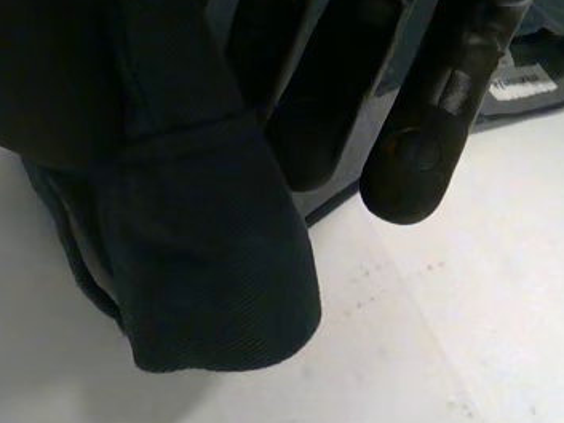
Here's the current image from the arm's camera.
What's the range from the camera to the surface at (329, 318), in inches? About 7.7 inches from the camera.
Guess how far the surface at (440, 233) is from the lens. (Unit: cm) Around 24.4 centimeters.
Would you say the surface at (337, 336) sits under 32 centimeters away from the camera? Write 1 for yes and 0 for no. 1
